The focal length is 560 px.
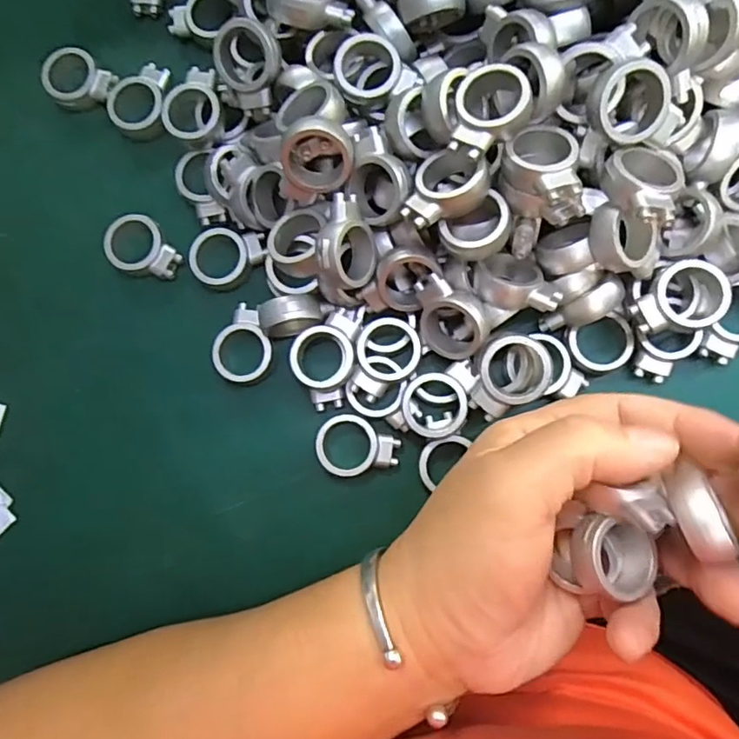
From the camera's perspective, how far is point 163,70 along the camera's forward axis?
0.26 meters

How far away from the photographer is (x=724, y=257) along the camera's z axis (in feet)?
0.72

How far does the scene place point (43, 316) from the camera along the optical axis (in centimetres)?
25.8

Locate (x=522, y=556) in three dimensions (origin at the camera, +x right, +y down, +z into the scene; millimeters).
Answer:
(43, 53, 159)

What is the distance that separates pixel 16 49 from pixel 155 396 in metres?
0.18

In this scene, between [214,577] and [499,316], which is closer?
[499,316]

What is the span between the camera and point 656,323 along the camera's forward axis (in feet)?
0.68

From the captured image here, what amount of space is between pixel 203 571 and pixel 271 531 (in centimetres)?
3.4

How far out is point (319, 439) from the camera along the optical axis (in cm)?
23.3

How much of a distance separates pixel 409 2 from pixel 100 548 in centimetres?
26.2

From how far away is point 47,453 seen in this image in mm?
253

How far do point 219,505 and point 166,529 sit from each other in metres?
0.03

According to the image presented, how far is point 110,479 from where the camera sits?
0.25 metres

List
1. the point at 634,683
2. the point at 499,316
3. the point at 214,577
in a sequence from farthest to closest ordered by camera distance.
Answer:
1. the point at 634,683
2. the point at 214,577
3. the point at 499,316

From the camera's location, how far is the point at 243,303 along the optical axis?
0.25 metres

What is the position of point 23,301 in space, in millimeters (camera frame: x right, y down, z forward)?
(-160, -32, 261)

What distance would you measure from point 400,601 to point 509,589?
3.4 centimetres

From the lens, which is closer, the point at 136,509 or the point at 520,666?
the point at 520,666

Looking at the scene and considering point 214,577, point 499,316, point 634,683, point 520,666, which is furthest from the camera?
point 634,683

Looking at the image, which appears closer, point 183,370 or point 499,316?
point 499,316

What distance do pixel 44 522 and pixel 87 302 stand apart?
10.1cm

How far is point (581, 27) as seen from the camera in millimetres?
210

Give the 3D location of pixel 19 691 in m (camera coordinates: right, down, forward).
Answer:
(-0.119, 0.109, 0.191)
